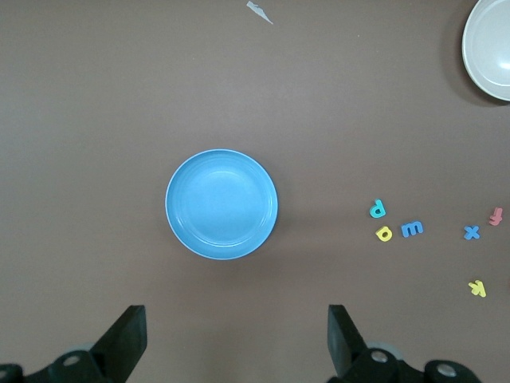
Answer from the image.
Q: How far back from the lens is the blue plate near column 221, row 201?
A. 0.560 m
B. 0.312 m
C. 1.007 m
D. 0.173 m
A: A. 0.560 m
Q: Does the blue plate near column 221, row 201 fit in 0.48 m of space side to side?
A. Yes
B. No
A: A. Yes
